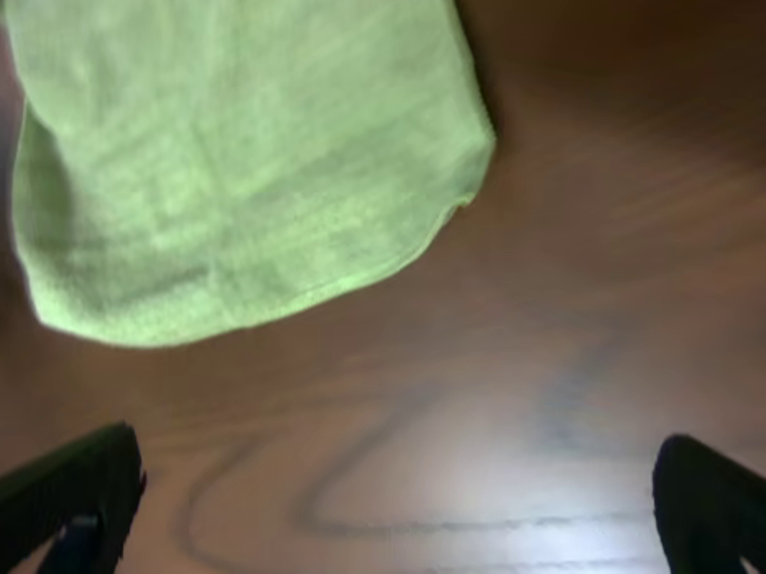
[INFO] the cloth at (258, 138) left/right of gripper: left
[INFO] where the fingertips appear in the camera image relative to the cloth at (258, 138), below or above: below
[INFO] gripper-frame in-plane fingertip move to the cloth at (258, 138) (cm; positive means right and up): -6.9, 2.3
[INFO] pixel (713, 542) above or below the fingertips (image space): below
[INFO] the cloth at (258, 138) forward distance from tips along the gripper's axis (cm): 19.7
